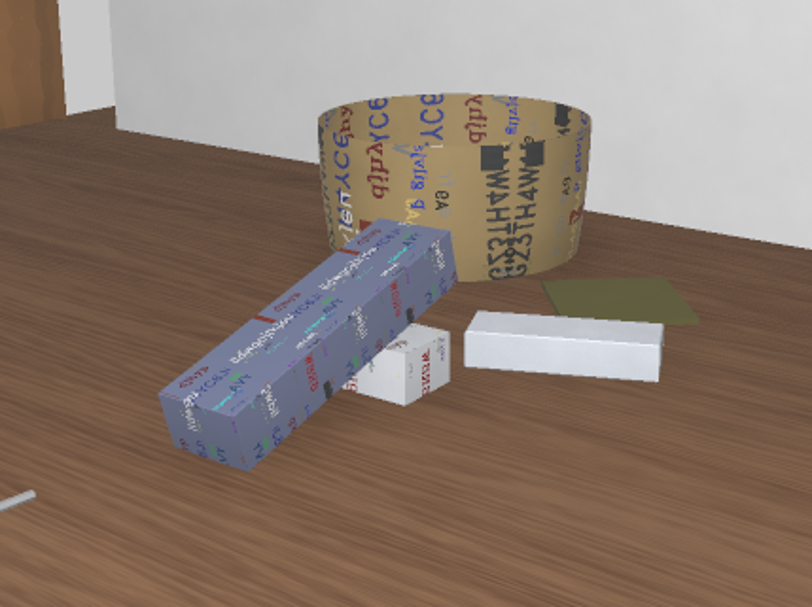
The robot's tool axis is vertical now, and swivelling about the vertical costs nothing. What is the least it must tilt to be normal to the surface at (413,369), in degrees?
90 degrees.

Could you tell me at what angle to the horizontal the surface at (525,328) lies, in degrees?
2 degrees.

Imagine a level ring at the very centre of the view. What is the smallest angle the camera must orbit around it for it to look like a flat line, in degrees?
19 degrees.

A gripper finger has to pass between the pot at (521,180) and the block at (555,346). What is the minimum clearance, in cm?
11.5 centimeters.

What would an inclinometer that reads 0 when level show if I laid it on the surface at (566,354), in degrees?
90 degrees.

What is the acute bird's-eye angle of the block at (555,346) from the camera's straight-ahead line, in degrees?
76 degrees.

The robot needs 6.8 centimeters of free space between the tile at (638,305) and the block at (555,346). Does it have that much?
No.

